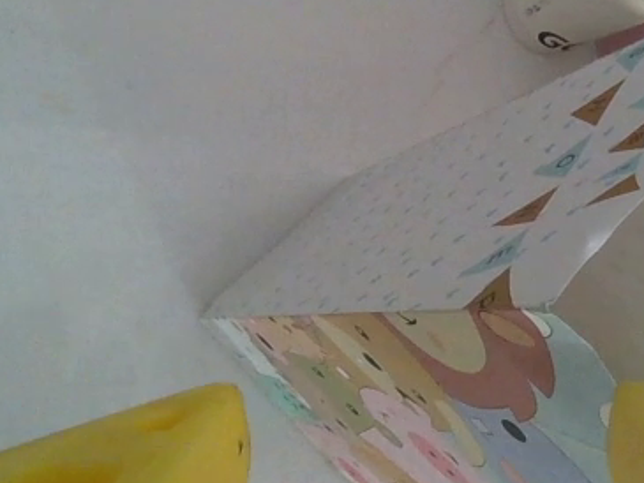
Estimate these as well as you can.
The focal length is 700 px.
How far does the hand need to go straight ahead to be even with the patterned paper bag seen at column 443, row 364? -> 4.3cm
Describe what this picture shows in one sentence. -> A paper item printed with cartoon animals on one side and small blue marks and triangular flags on another lies on a pale surface, with yellow gripper fingers at the bottom edge and part of a whitish object with dark lettering at the top right.
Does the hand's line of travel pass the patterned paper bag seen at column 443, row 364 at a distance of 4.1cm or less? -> Yes
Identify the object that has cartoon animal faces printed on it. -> It looks like a paper gift bag or folded card.
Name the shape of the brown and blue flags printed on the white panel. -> Triangular.
